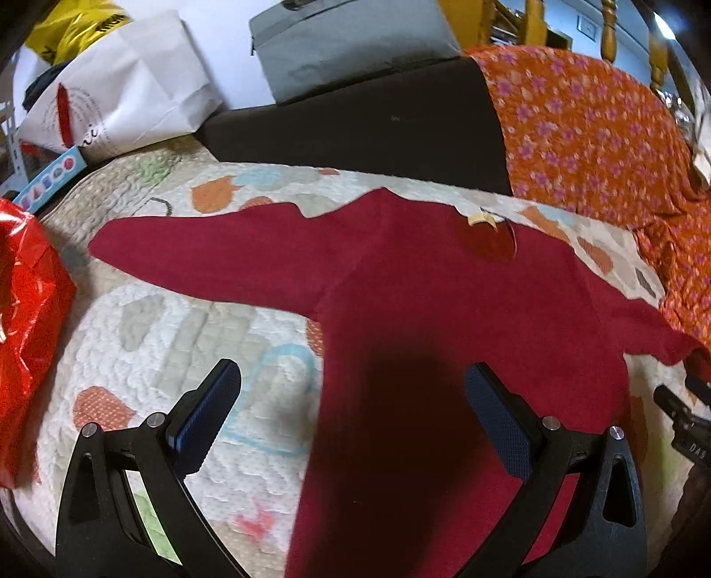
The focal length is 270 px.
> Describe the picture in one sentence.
A dark red long-sleeved top is spread out on a patterned quilted cover, with bags and an orange floral cloth around it and black gripper fingers in front.
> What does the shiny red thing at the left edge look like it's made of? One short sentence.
It looks like thin, glossy plastic or foil.
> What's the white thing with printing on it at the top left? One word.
Bag
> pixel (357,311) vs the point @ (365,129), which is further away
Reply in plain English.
The point @ (365,129) sits farther back.
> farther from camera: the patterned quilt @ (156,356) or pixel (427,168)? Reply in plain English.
Pixel (427,168) is further.
